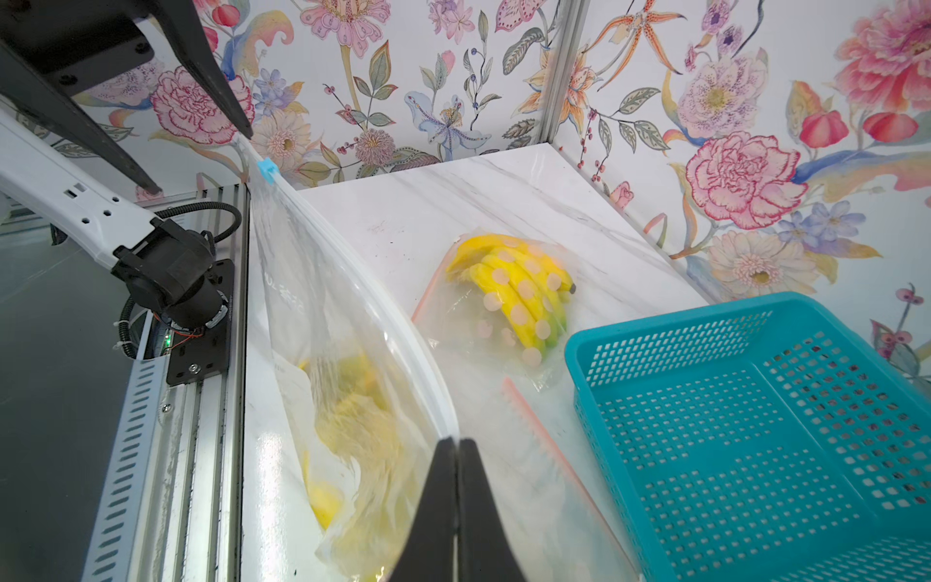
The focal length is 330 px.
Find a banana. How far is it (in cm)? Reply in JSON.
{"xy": [499, 259], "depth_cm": 45.7}
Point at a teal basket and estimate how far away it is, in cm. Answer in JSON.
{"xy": [758, 431], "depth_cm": 40.9}
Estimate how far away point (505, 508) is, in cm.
35.5
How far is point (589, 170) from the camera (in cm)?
75.6
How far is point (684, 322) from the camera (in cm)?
37.9
